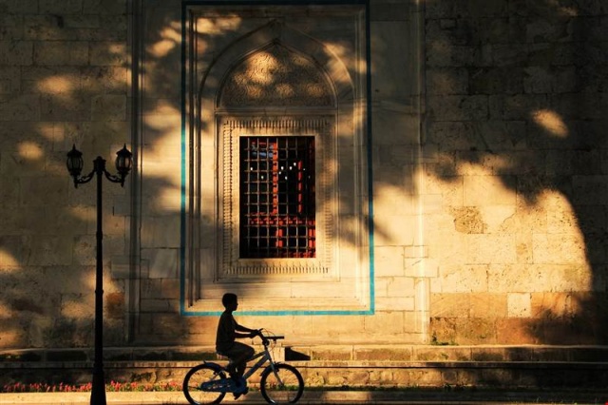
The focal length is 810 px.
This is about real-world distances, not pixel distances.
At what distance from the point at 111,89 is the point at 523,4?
7436 millimetres

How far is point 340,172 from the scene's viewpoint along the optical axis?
47.3ft

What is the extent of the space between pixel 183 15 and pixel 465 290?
22.8 feet

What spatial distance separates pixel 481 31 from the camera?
1438 cm

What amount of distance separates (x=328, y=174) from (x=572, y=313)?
484 cm

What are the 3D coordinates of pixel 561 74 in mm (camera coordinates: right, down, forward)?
(4525, -2242, 14281)

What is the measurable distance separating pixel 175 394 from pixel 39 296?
11.7ft

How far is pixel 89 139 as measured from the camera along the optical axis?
1421 cm

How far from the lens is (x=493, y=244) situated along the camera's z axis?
14062 millimetres

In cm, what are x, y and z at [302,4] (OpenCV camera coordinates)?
(-3, -355, 1461)

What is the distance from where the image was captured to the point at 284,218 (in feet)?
47.7

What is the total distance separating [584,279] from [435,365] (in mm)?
3262

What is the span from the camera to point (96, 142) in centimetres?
1421

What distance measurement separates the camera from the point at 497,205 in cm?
1411

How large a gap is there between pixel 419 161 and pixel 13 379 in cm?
755

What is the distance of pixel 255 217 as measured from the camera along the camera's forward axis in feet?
47.7

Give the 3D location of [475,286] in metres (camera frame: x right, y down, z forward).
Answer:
(2.95, 1.45, 14.02)

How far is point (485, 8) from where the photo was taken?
47.3 feet
